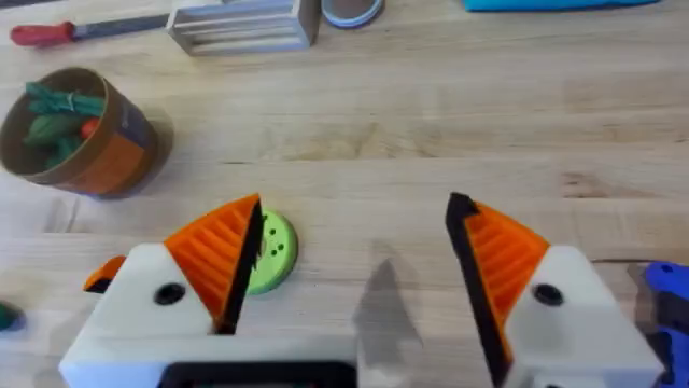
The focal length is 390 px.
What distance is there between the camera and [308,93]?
0.482 metres

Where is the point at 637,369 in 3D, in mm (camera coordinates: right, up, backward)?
(70, -44, -95)

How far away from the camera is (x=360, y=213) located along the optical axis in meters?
0.410

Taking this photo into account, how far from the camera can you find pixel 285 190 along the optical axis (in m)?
0.439

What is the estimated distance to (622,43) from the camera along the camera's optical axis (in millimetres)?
415

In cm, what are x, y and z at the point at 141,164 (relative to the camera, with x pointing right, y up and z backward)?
(-25.0, 2.8, -47.3)

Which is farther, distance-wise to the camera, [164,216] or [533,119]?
[164,216]

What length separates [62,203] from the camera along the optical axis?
0.505 metres

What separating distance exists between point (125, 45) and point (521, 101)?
1.845 feet

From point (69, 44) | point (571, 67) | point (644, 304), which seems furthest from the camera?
point (69, 44)

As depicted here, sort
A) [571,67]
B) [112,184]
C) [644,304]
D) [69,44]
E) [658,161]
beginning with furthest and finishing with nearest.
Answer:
[69,44]
[112,184]
[571,67]
[658,161]
[644,304]

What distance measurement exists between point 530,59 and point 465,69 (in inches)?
2.70

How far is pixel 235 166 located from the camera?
46.7 cm

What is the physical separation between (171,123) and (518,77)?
0.426 metres

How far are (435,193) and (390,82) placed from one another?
0.149 meters

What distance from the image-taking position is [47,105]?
1.450ft

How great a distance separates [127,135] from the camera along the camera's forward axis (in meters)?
0.442

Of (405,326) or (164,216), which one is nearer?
(405,326)

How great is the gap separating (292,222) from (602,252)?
11.60 inches

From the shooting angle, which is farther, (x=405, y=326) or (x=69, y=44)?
(x=69, y=44)

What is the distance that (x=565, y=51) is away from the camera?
42.6 cm

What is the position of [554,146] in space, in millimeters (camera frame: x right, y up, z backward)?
(204, 42, -390)

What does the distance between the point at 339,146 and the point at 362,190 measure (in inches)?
2.41
